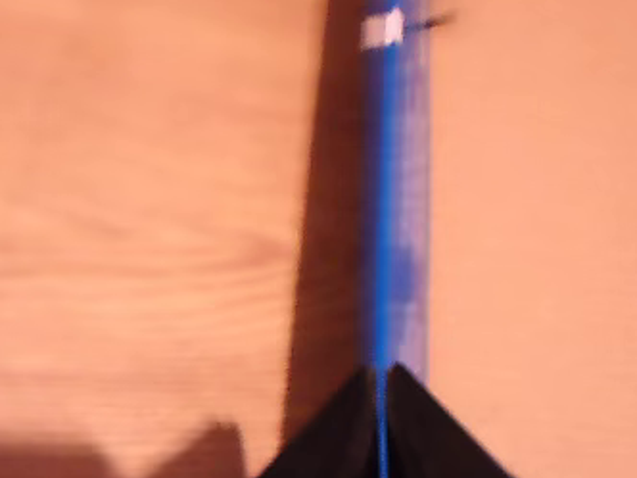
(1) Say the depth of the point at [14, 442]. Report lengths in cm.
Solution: 23.8 centimeters.
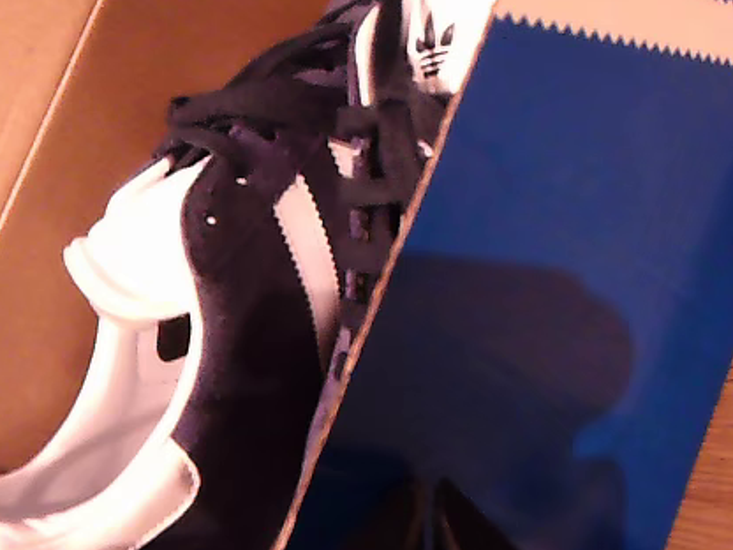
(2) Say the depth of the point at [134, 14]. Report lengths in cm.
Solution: 27.5 centimeters.
